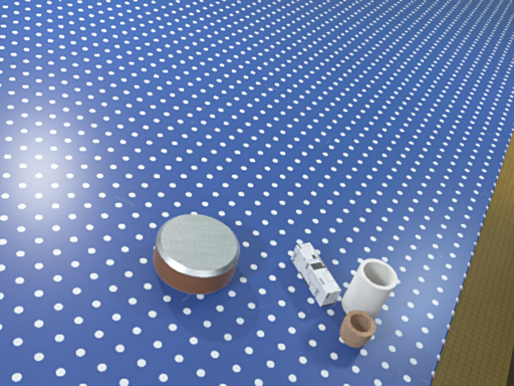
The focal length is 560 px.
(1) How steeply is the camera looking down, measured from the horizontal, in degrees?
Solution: 39
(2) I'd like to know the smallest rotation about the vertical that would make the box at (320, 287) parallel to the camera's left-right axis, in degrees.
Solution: 65
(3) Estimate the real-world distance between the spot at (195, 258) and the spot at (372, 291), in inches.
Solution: 6.9
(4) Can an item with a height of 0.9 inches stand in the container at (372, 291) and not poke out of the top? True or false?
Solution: true
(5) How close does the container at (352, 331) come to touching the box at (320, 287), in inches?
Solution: 1.0
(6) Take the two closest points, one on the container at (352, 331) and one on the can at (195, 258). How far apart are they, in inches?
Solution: 4.7
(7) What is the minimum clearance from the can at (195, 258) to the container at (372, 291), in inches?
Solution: 4.7
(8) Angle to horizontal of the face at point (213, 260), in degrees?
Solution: 0
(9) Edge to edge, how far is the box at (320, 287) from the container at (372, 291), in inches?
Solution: 0.3
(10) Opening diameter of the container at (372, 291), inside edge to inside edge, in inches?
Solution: 1.3
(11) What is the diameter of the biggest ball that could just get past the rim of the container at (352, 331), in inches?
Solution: 0.9
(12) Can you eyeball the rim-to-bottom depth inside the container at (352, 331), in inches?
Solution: 0.7
